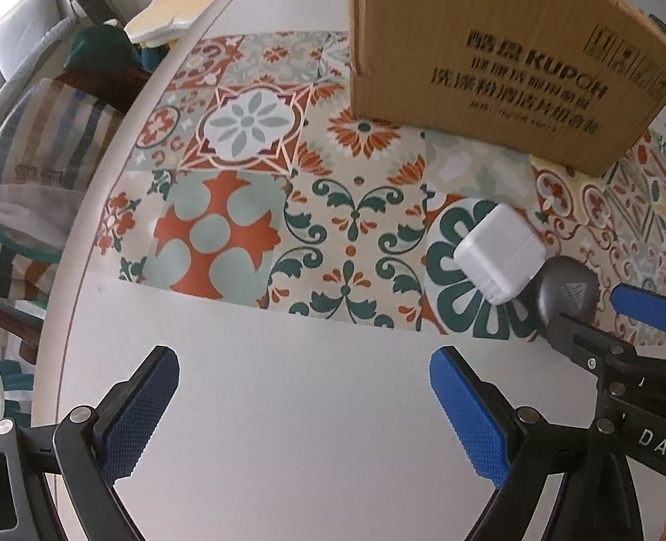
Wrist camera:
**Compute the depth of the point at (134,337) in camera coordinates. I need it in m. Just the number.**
0.176

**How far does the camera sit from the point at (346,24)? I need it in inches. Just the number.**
10.6

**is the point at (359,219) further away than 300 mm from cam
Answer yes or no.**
no

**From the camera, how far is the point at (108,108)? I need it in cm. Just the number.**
27.8

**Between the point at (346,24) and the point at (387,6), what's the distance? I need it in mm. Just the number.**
196

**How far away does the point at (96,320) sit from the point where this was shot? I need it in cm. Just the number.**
17.9

